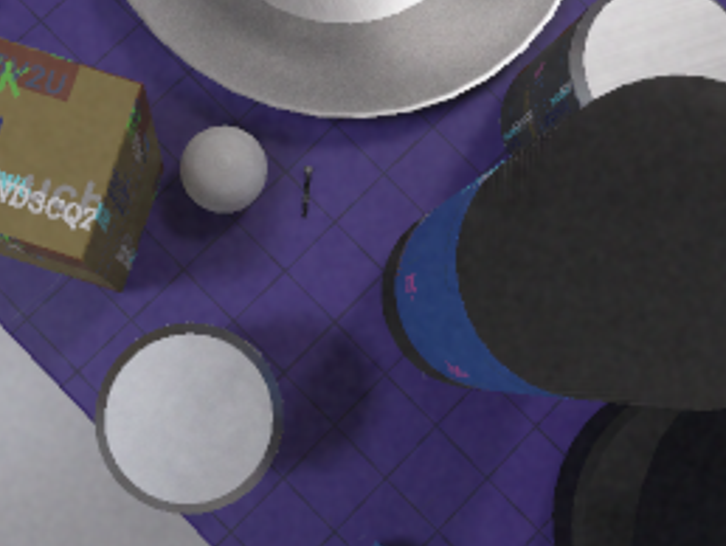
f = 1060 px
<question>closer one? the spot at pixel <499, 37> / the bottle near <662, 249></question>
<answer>The bottle near <662, 249>.</answer>
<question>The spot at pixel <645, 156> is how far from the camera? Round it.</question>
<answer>~25 cm.</answer>
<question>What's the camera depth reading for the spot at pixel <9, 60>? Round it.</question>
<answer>~33 cm.</answer>
